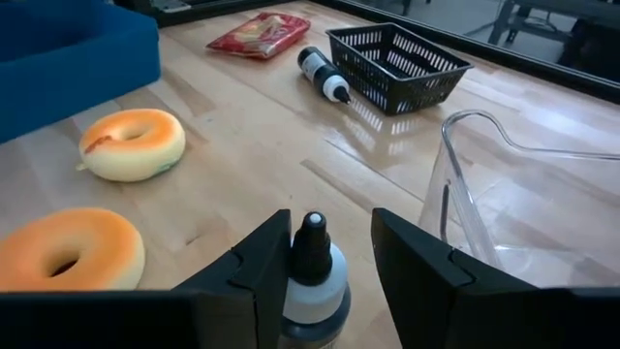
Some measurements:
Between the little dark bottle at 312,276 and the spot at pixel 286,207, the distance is 155 millimeters.
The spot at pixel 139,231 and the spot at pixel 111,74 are 210 millimeters apart.
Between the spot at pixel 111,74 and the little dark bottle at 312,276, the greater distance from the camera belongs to the spot at pixel 111,74.
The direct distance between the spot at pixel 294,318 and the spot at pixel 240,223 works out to 144 millimeters.
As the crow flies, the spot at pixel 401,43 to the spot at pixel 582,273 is 336 millimeters.
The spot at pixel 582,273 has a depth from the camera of 223 millimeters.
